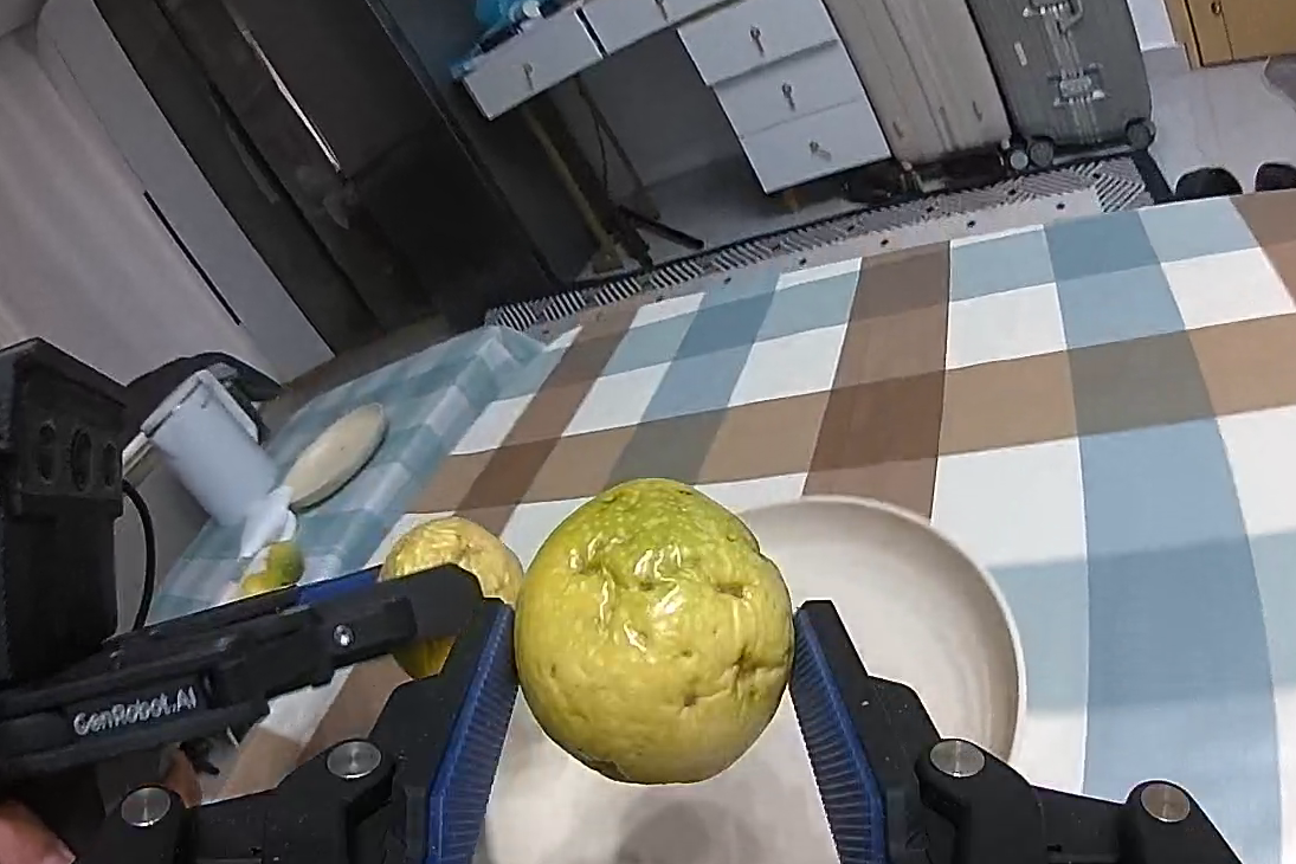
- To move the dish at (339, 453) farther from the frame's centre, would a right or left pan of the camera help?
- Right.
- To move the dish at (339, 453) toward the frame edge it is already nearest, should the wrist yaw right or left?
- Right.
